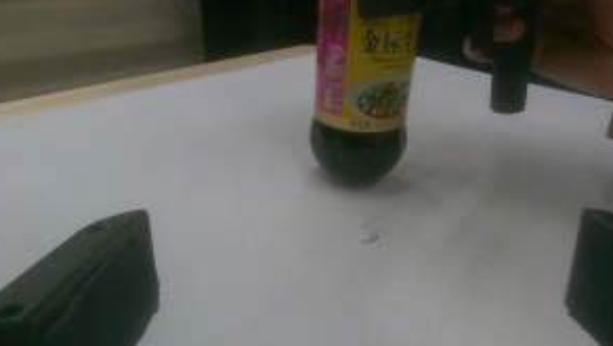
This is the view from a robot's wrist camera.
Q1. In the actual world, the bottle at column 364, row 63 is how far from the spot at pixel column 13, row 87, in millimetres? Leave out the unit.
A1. 1444

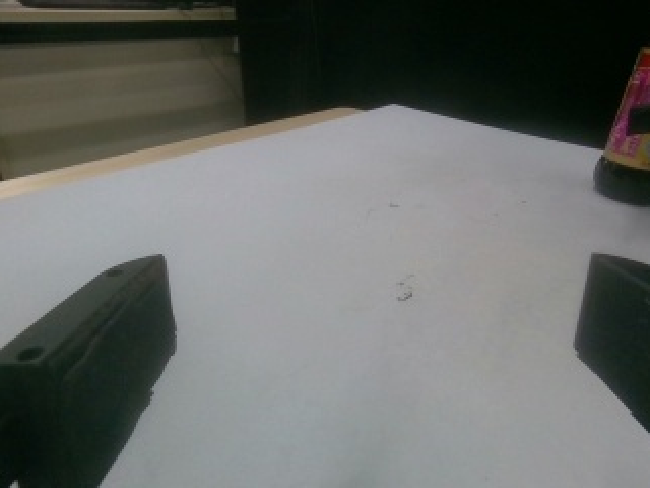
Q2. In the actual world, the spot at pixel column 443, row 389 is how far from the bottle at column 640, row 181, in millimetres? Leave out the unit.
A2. 318

